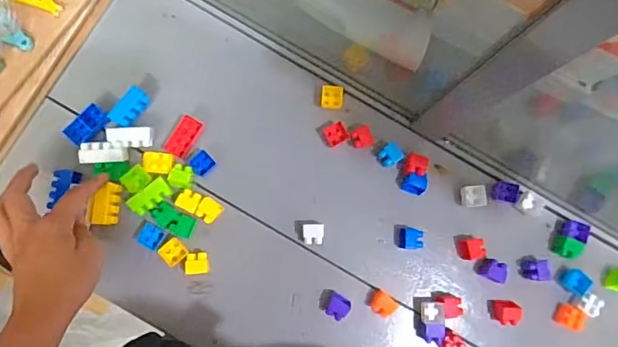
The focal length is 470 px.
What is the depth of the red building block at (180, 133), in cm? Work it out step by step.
Edges: (195, 118), (172, 154)
True span ~ 4.2 cm
Span in the image = sqrt((195 - 172)**2 + (154 - 118)**2) = 43 px
Depth = focal length * true span / span in the image = 470 * 4.2 / 43 = 45.9 cm
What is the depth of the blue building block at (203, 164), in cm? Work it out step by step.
Edges: (193, 153), (209, 171)
True span ~ 2.3 cm
Span in the image = sqrt((209 - 193)**2 + (171 - 153)**2) = 24 px
Depth = focal length * true span / span in the image = 470 * 2.3 / 24 = 45.0 cm
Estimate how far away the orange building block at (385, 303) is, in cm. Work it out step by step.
Edges: (371, 294), (394, 312)
True span ~ 2.8 cm
Span in the image = sqrt((394 - 371)**2 + (312 - 294)**2) = 29 px
Depth = focal length * true span / span in the image = 470 * 2.8 / 29 = 45.4 cm
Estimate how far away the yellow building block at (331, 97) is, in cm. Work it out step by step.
Edges: (331, 85), (331, 109)
True span ~ 2.4 cm
Span in the image = 109 - 85 = 24 px
Depth = focal length * true span / span in the image = 470 * 2.4 / 24 = 47.0 cm
